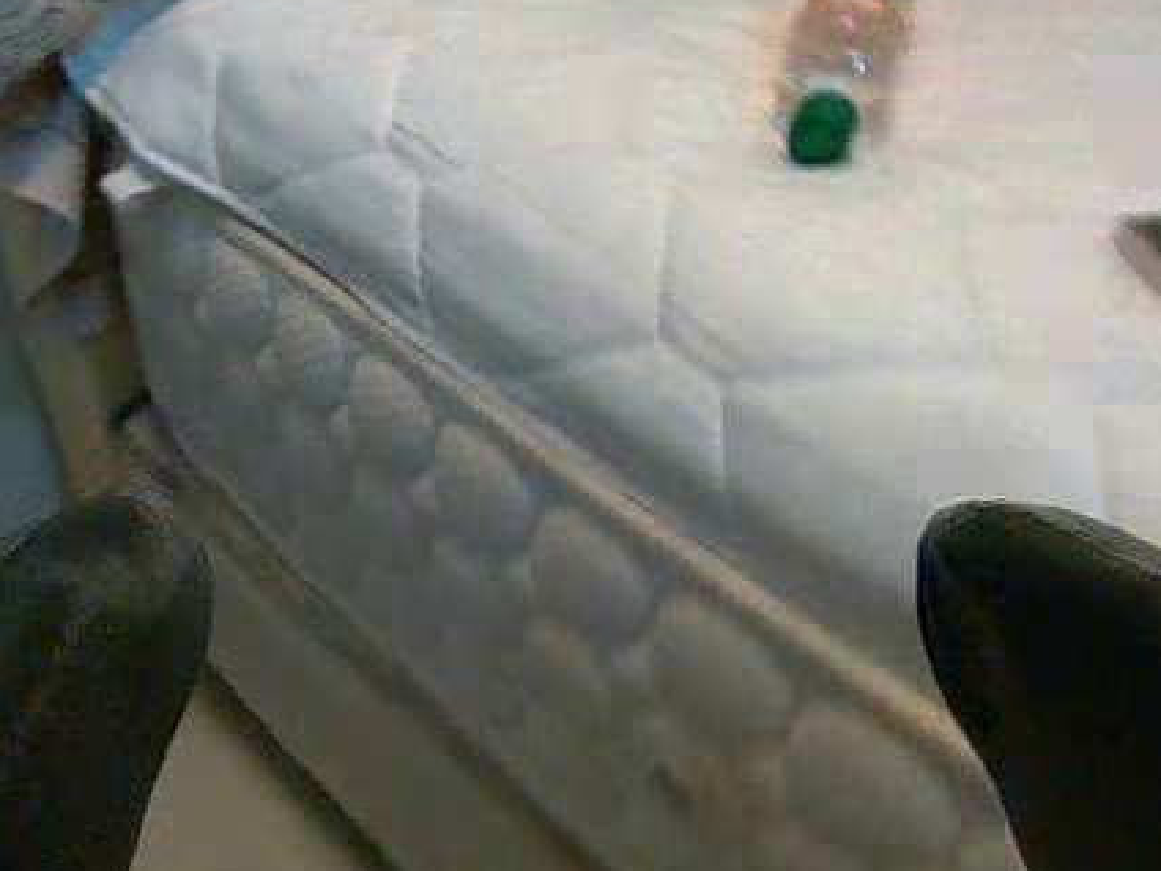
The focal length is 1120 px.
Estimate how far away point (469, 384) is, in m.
0.481
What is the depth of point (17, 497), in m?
1.000
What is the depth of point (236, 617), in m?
0.823
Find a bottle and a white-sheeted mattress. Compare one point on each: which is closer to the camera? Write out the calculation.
Bottle: pixel (852, 26), depth ~ 50.8 cm
White-sheeted mattress: pixel (598, 395), depth ~ 43.1 cm
Compare the depths: 43.1 < 50.8
Closer: white-sheeted mattress
